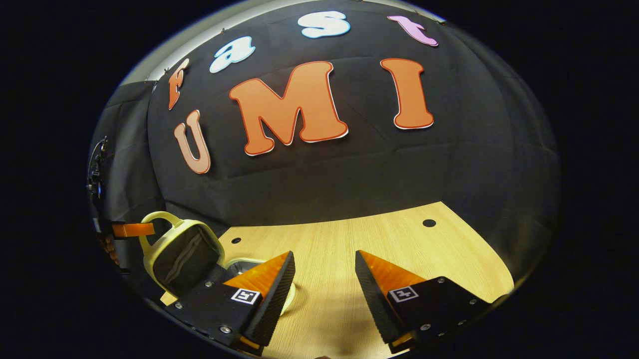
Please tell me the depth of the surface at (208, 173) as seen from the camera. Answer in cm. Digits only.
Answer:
55.2
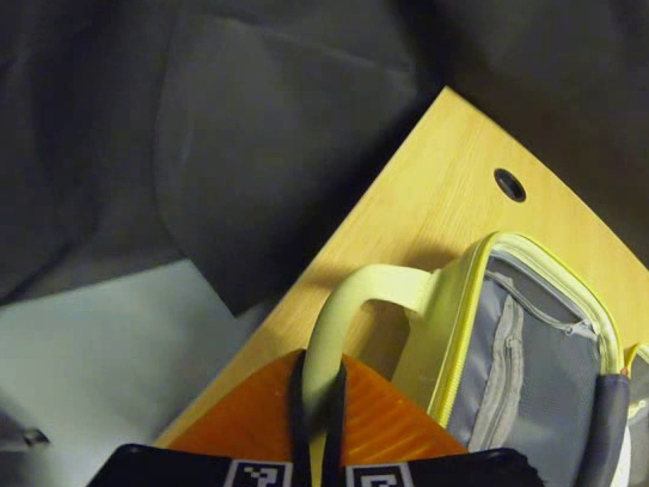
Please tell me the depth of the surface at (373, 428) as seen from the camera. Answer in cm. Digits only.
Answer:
9.9
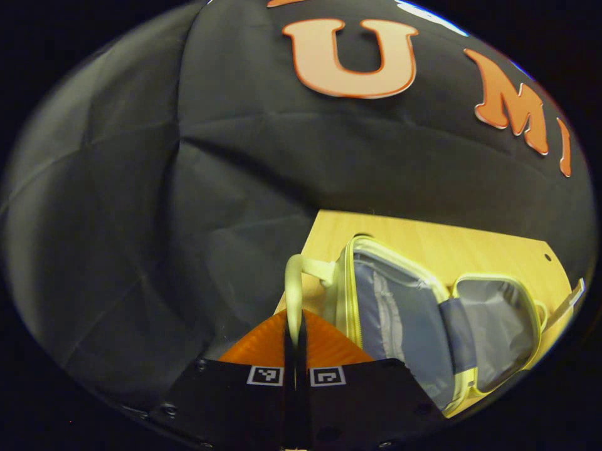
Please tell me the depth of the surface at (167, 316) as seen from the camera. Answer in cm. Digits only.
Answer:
45.6
